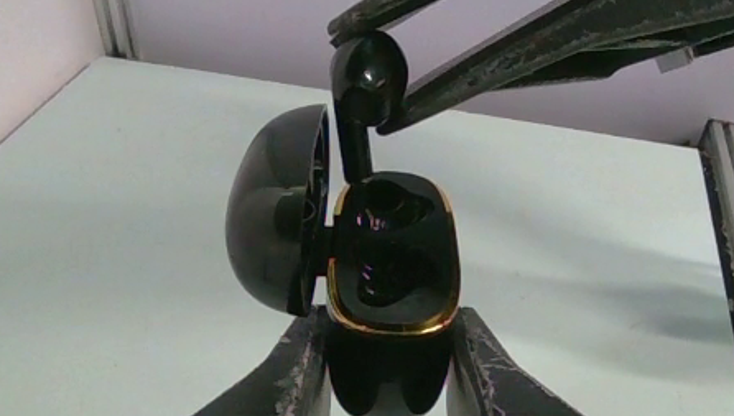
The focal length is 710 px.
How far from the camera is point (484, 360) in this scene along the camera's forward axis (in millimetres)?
107

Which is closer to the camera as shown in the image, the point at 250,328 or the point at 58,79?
the point at 250,328

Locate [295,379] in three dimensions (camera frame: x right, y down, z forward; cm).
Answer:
(-1.0, 2.4, 10.0)

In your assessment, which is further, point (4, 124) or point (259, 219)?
point (4, 124)

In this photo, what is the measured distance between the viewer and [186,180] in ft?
2.269

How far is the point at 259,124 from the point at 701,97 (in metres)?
0.495

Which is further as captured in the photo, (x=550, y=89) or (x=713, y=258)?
(x=550, y=89)

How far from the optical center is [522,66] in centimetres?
13.0

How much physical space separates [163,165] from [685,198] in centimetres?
51.9

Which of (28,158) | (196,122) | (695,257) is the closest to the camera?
(695,257)

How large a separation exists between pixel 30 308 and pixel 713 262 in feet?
1.890

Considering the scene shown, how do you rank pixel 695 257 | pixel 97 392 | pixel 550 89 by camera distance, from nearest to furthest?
1. pixel 97 392
2. pixel 695 257
3. pixel 550 89

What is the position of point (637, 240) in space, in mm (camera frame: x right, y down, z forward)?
(250, 30, 640)

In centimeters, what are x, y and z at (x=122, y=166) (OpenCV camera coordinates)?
(-23.7, -3.9, 70.4)

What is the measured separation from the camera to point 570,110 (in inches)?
32.88

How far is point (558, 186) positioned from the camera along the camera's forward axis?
0.699m

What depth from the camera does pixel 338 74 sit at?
5.30 inches

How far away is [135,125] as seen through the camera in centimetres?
76.3

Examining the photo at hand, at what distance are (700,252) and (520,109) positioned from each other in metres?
0.295

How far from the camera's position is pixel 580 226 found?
654 mm

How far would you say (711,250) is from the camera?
631 mm

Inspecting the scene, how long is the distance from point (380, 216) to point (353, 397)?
32mm

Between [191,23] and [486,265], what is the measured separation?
50.6 cm
